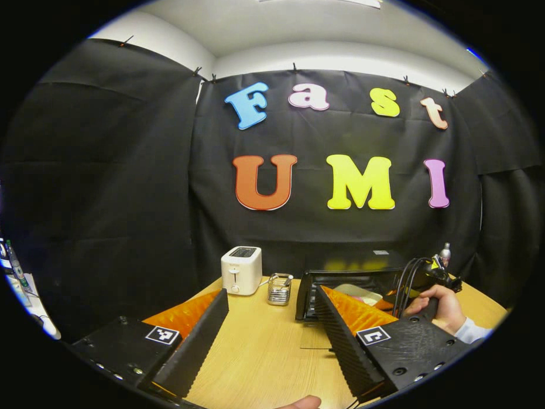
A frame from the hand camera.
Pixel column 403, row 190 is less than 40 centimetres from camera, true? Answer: no
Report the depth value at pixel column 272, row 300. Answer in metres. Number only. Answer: 0.539
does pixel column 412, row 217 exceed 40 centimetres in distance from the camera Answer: yes
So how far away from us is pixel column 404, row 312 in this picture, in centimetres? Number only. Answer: 16.7
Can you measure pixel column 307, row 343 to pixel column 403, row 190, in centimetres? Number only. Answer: 88.0
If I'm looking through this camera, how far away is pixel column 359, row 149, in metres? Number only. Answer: 0.841
